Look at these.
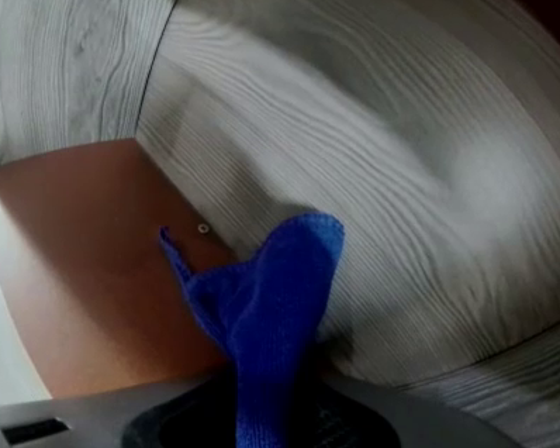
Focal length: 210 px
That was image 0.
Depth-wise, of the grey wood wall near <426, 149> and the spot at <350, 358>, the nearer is the grey wood wall near <426, 149>.
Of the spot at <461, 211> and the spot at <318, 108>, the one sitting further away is the spot at <318, 108>.
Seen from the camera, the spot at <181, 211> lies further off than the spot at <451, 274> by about 68 millimetres.
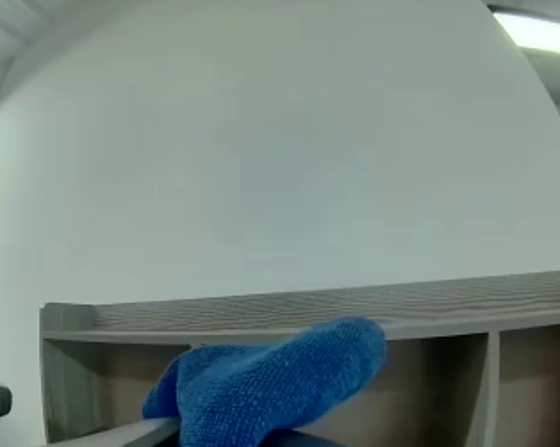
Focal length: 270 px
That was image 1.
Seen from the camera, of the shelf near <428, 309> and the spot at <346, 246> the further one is the spot at <346, 246>.
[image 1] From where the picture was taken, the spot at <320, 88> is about 519 millimetres away.
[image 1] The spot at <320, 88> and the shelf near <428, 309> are 420 millimetres apart.
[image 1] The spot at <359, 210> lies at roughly 429 millimetres from the camera.
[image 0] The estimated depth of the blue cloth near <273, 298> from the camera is 93 millimetres.
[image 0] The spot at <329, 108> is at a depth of 95 millimetres.
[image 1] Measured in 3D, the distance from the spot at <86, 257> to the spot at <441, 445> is 752 millimetres.
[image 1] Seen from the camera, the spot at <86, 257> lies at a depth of 513 millimetres.
